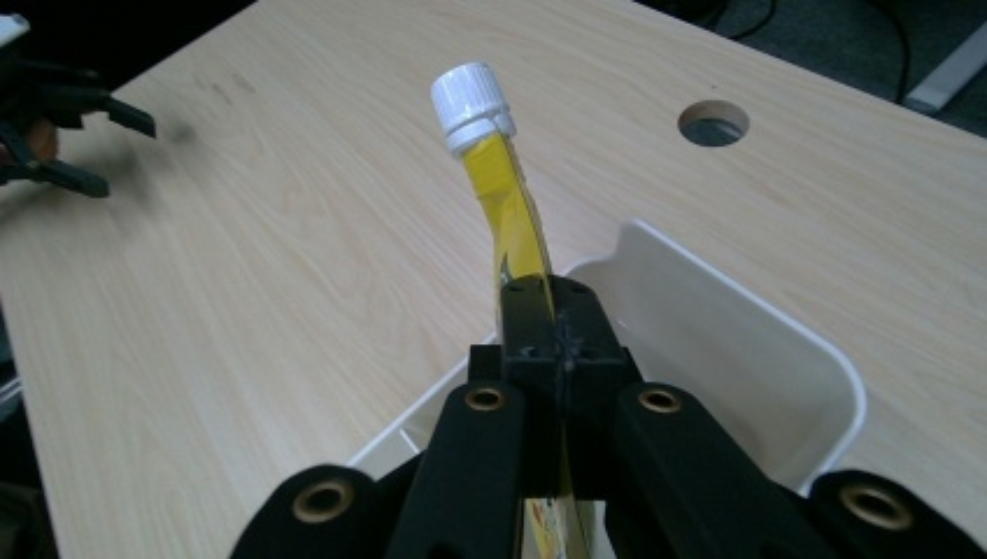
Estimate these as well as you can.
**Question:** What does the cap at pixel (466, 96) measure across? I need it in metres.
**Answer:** roughly 0.016 metres

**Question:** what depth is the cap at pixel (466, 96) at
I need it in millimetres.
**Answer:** roughly 123 millimetres

